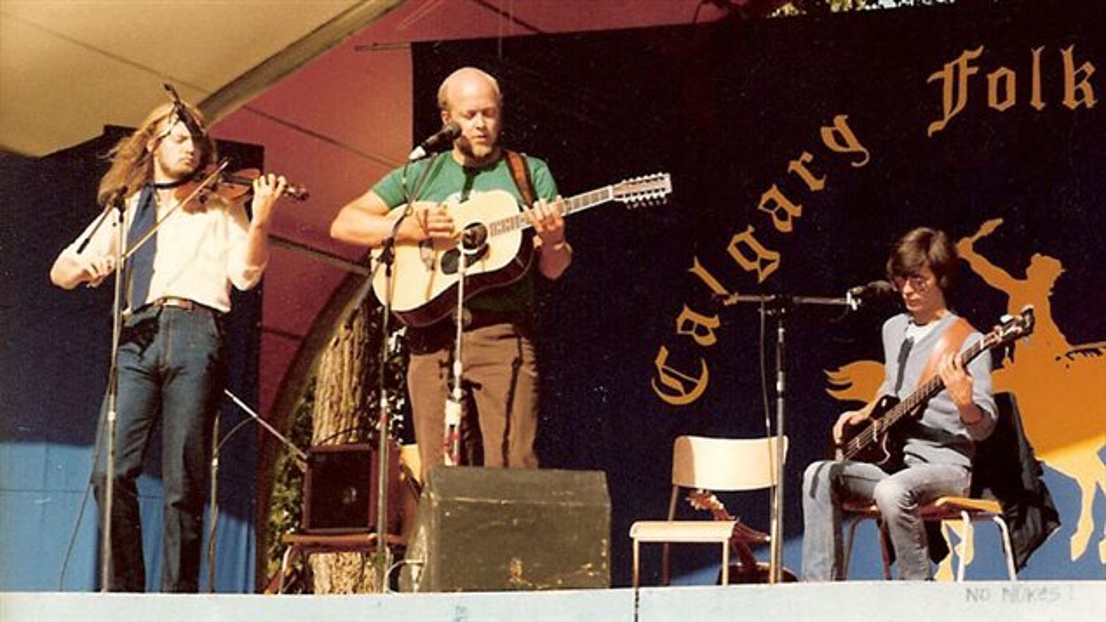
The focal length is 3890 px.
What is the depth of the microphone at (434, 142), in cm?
1371.9
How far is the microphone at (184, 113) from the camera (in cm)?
1429.6
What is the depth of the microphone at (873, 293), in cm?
1445.2
